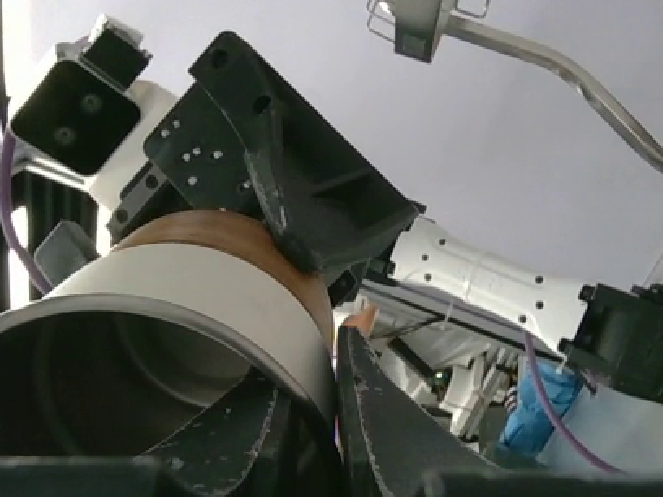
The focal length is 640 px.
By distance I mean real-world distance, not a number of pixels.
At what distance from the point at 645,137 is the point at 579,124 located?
27.8 cm

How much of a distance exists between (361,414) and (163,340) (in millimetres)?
89

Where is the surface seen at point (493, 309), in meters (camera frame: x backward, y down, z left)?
(-0.563, 0.054, -0.143)

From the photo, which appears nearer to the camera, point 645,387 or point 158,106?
point 158,106

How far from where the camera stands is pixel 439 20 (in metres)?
0.43

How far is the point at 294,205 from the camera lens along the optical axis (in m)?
0.17

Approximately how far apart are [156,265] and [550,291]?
1.520 ft

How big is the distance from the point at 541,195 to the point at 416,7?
17.63 inches

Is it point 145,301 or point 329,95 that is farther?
point 329,95

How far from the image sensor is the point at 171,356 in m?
0.17

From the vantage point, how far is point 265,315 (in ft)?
0.38

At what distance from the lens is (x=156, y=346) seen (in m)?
0.17

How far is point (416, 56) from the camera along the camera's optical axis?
1.588 ft

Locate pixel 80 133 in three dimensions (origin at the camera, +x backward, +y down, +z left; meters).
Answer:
(-0.268, -0.048, 0.105)

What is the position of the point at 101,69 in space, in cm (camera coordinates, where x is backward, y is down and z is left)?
(-26.2, -7.4, 9.4)

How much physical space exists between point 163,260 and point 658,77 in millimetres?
720

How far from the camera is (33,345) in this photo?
13.6cm

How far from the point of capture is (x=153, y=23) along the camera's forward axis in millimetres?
824

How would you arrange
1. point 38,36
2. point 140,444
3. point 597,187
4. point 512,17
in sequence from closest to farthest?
1. point 140,444
2. point 512,17
3. point 597,187
4. point 38,36

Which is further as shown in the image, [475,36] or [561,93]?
[561,93]

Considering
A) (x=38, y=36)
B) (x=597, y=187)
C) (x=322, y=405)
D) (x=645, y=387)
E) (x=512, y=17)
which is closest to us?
(x=322, y=405)

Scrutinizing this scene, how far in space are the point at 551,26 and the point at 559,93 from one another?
7.6cm

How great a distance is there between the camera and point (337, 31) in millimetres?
764
